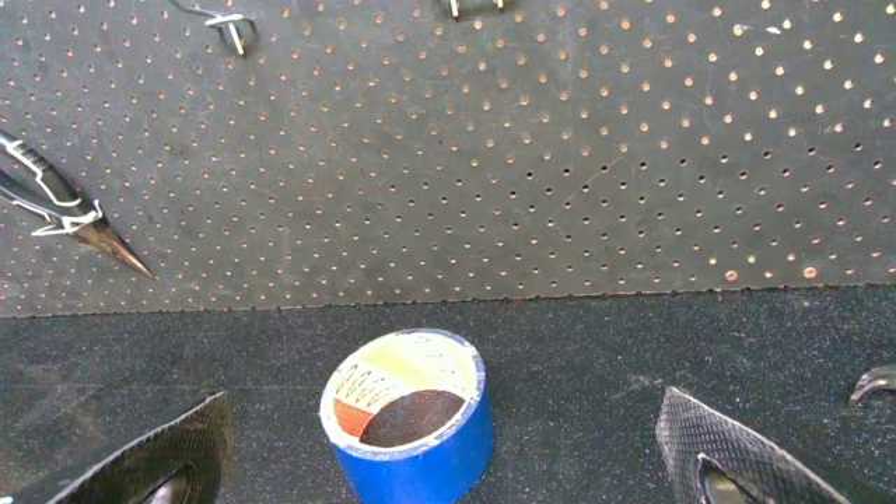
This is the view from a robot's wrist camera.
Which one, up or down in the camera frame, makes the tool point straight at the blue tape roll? Down
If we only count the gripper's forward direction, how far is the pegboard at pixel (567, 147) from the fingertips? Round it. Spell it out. Twenty-four centimetres
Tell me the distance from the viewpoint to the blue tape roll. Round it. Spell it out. Twenty-one centimetres
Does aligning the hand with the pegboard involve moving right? Yes
